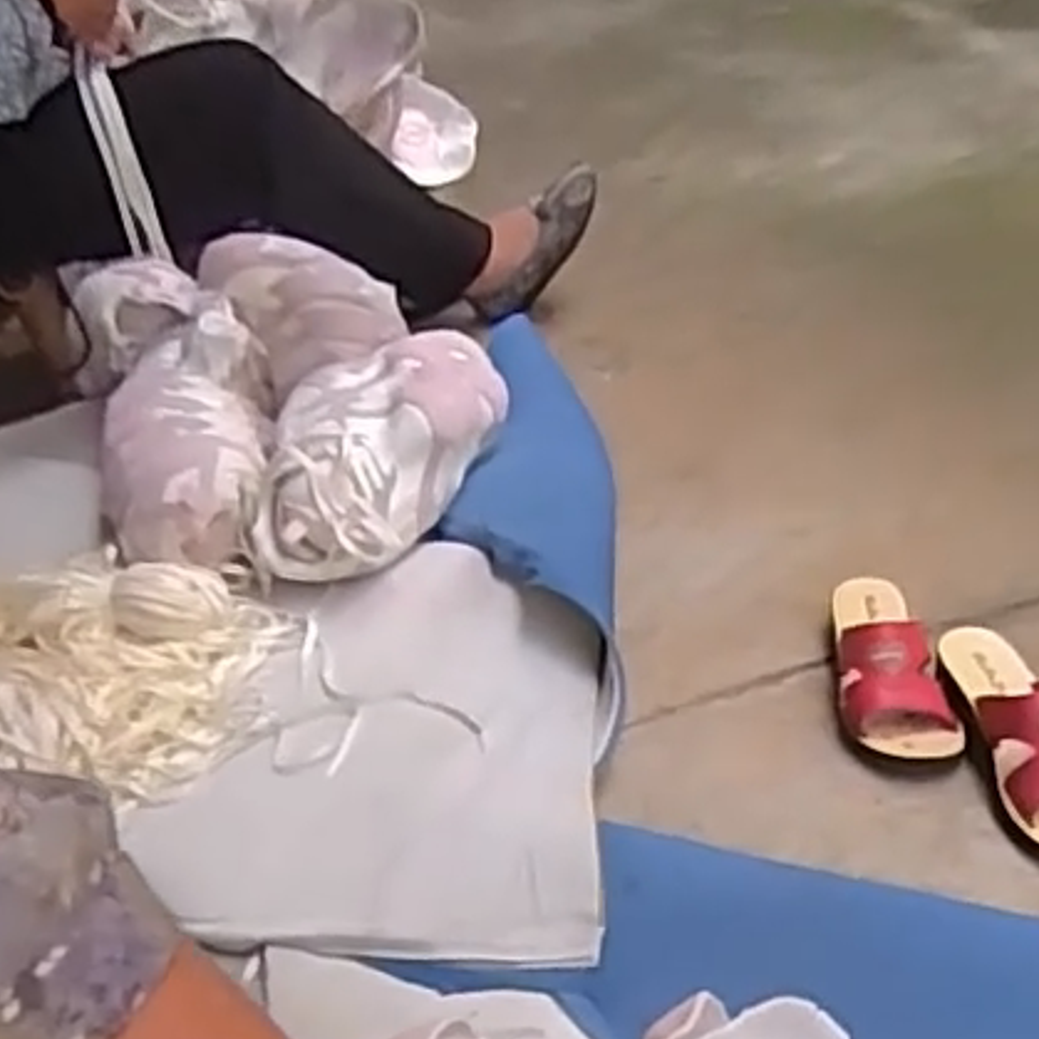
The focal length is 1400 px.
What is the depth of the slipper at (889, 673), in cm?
117.9
